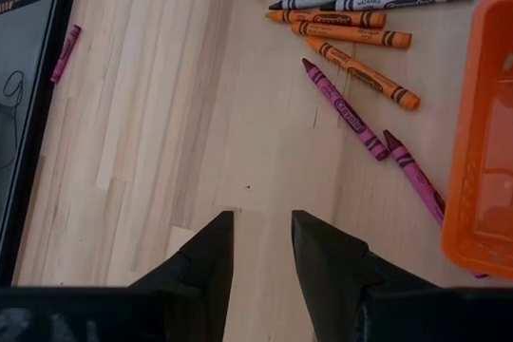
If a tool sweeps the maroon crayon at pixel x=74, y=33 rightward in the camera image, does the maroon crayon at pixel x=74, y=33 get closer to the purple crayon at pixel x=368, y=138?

yes

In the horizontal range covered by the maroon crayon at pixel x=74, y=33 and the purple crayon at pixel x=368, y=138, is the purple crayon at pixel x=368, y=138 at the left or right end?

right

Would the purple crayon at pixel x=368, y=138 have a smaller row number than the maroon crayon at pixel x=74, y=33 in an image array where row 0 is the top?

no

